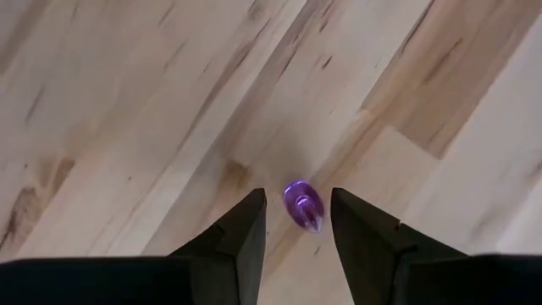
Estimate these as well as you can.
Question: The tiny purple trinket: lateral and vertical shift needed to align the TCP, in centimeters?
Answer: 0.1cm to the right; 0.8cm down.

